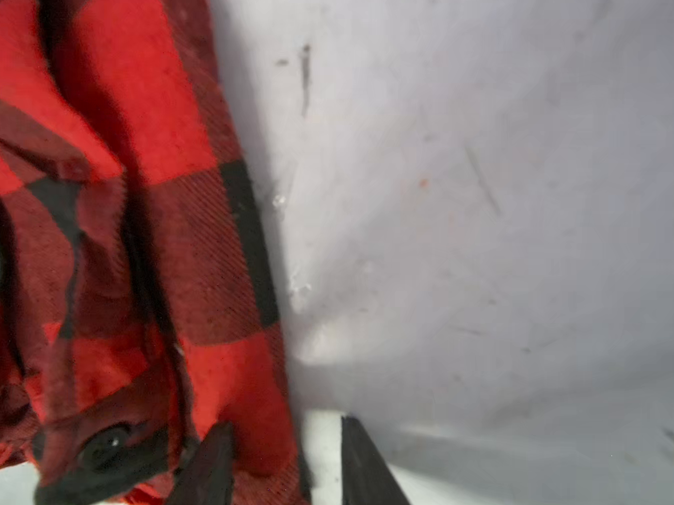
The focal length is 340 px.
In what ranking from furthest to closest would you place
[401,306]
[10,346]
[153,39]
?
[10,346] → [401,306] → [153,39]

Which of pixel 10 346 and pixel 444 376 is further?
pixel 10 346

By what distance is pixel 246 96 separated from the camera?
0.074m

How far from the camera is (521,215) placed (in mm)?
69

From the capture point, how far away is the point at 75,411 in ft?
0.235

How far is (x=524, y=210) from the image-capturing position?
0.225ft

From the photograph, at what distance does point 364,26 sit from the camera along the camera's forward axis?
64mm

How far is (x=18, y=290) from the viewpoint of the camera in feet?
0.333

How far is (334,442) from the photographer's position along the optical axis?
0.334 ft

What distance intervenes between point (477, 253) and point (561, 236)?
14mm

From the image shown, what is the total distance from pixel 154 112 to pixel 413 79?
0.052m

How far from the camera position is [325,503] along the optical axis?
112 mm

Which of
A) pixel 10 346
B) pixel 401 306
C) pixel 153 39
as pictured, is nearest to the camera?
pixel 153 39

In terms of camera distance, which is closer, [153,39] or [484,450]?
[153,39]

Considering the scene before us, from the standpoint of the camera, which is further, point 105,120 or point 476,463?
point 476,463

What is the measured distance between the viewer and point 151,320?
86mm

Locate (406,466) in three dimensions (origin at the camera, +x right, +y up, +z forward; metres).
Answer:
(0.018, -0.055, 0.097)

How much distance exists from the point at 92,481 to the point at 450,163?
0.113 metres

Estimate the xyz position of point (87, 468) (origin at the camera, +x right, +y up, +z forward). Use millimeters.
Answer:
(-64, -52, 78)

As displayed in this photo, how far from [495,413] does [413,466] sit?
0.028 m

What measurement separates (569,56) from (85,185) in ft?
0.327

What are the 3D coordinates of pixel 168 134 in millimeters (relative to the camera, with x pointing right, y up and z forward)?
(-36, 24, 67)
